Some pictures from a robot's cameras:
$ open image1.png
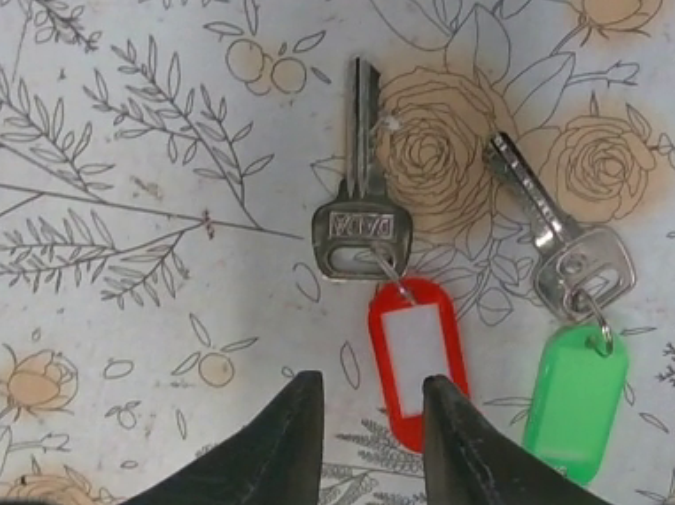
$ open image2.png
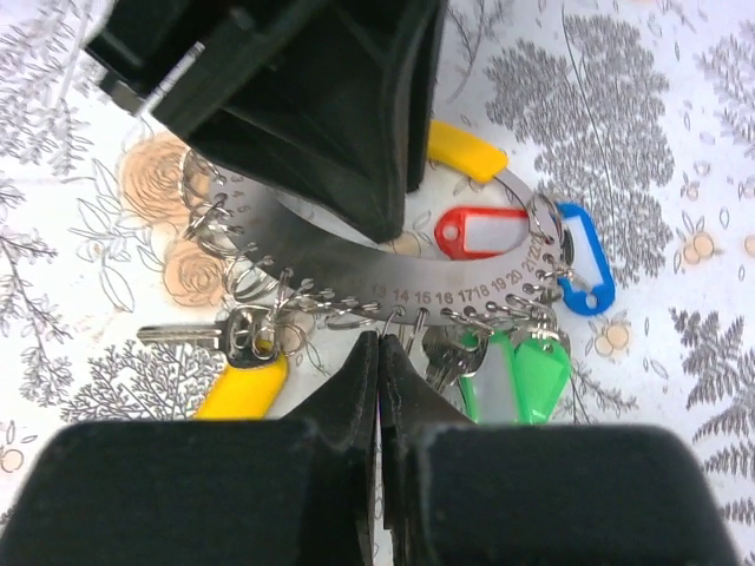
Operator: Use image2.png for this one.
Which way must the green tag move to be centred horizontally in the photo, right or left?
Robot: left
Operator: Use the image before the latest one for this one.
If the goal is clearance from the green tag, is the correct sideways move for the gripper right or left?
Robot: left
